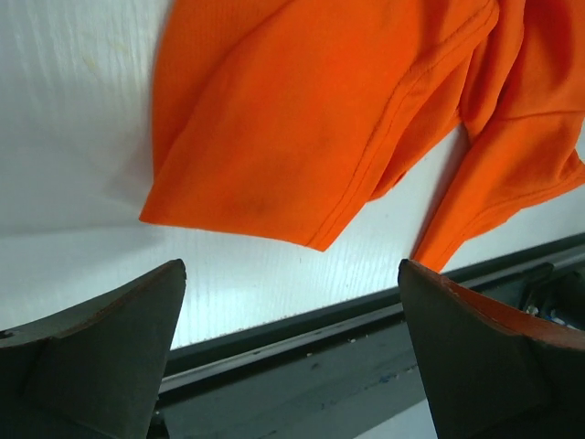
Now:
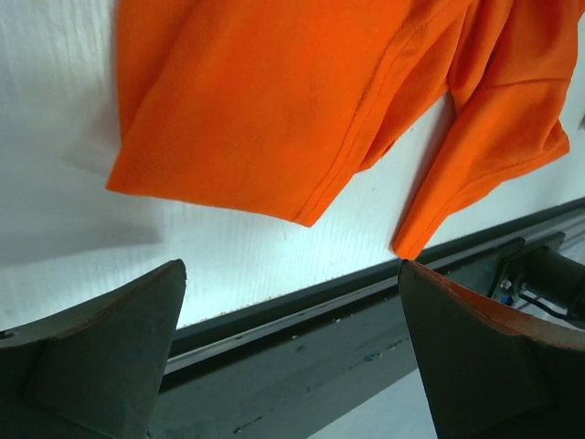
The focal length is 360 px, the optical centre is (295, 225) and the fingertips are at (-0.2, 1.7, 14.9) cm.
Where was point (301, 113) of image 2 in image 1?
[313, 151]
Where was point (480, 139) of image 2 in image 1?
[494, 168]
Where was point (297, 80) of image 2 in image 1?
[310, 121]
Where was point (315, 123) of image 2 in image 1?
[327, 158]
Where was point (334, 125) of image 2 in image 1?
[345, 160]
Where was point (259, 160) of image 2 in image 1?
[274, 192]
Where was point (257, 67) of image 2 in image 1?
[273, 112]
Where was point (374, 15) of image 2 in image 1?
[382, 61]
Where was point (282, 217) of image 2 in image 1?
[297, 242]
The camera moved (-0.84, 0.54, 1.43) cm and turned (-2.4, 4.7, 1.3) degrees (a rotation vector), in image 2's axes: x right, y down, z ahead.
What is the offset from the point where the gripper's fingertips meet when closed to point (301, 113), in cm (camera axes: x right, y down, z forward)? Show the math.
In image 1: (313, 151)
Lens distortion: small
With the camera's turn undone = (313, 151) rotated by (2.4, -4.7, -1.3) degrees = (282, 135)
Shift in y = 135 - 113 = 22 px
Pixels from centre = 135 - 225 = -90 px
Depth = (focal length · move down - pixels from centre · move ahead) / shift = (360 · 0.54 - (-90) · 1.43) / 22 = (194.4 - (-128.7)) / 22 = 323.1 / 22 = 14.7 cm
Right of the camera = (x - centre x) · depth / focal length = (301 - 295) · 14.7 / 360 = 0.2 cm
Down from the camera = (y - centre y) · depth / focal length = (113 - 225) · 14.7 / 360 = -4.6 cm
Offset = (right, down, depth) - fingertips = (0.2, -4.6, 14.7) - (-0.2, 1.7, 14.9) = (0.4, -6.3, -0.2) cm
If I closed now, would that point be between the fingertips? no
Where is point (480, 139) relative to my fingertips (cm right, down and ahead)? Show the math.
In image 1: (494, 168)
Lens distortion: small
With the camera's turn undone = (494, 168) rotated by (2.4, -4.7, -1.3) degrees = (457, 151)
Shift in x = 457 - 480 = -23 px
Pixels from centre = 457 - 295 = 162 px
Depth = (focal length · move right - pixels from centre · move ahead) / shift = (360 · (-0.84) - 162 · 1.43) / (-23) = (-302.4 - 231.66) / (-23) = -534.06 / (-23) = 23.2 cm
Right of the camera ≈ 12.1 cm
Down from the camera ≈ -5.6 cm
Offset = (right, down, depth) - fingertips = (12.1, -5.6, 23.2) - (-0.2, 1.7, 14.9) = (12.3, -7.3, 8.3) cm
If I closed now, would that point be between the fingertips? no
